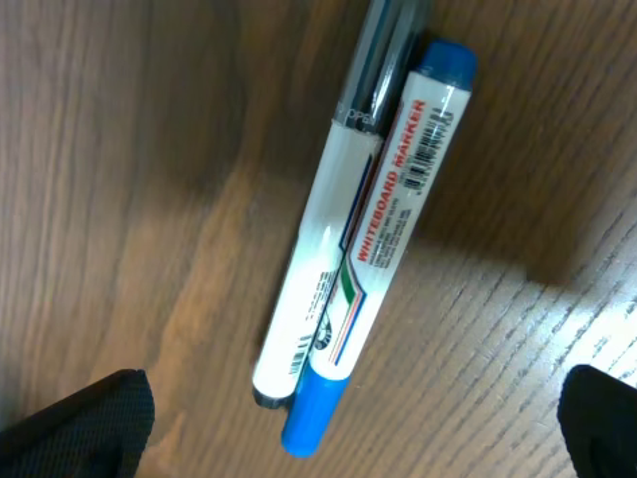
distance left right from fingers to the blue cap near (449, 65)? 2.3 cm to the right
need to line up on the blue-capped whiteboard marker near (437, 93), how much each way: 2.1 cm to the right, then 6.0 cm up
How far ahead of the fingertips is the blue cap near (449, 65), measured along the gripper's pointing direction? 3.9 cm
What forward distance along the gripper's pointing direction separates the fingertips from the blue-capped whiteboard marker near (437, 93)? 3.8 cm
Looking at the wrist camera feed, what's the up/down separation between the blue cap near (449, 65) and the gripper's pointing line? 6.6 cm up
